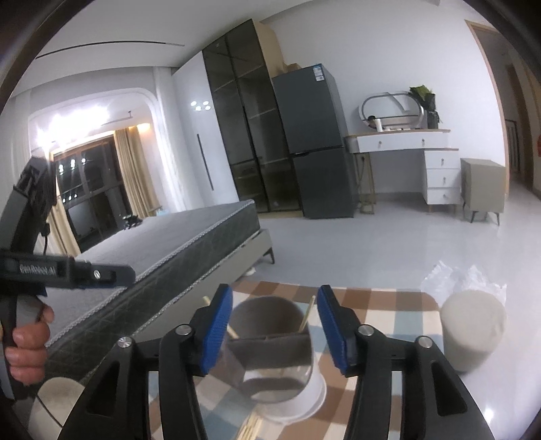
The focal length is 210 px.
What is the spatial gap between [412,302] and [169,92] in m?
3.257

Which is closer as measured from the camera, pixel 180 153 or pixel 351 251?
pixel 351 251

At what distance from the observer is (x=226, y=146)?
2.177 m

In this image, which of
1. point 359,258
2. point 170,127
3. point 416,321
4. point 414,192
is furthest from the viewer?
point 170,127

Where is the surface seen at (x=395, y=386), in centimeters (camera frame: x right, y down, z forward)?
(18.7, 23.6, 22.2)

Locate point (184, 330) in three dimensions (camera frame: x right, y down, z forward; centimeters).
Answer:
(-3.9, 4.0, 7.6)

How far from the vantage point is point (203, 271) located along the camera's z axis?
2.999 ft

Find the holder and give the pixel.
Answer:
(271, 342)

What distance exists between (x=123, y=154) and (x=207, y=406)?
178.07 inches

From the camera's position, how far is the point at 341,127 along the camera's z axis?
156.2 cm

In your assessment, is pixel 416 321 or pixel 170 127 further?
pixel 170 127

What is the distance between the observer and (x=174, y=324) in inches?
28.93

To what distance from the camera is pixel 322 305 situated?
104mm

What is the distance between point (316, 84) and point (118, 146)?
12.723ft

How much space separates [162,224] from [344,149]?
154.6 cm

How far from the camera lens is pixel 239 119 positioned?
1947 millimetres

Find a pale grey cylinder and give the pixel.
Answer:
[472, 333]

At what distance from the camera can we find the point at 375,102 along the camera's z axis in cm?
155.7

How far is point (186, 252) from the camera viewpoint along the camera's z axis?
82.5 cm
